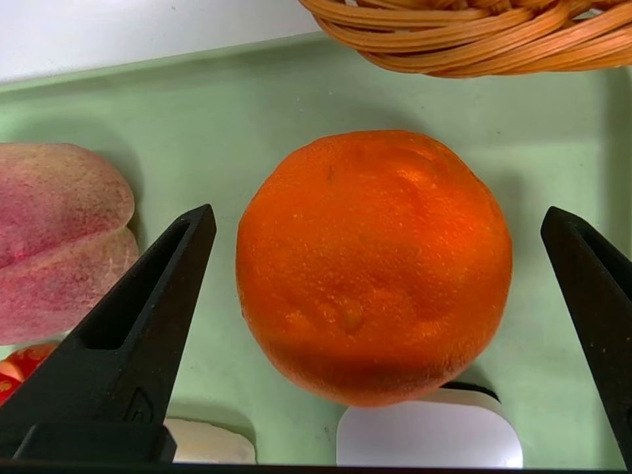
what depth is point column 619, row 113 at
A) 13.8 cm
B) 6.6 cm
A) 13.8 cm
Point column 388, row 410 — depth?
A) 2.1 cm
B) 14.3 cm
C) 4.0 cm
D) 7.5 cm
B) 14.3 cm
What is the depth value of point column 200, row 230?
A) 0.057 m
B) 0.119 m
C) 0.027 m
B) 0.119 m
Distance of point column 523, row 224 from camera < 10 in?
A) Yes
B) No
A) Yes
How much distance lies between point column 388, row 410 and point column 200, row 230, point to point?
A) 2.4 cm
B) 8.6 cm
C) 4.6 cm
B) 8.6 cm
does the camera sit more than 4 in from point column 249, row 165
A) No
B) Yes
B) Yes
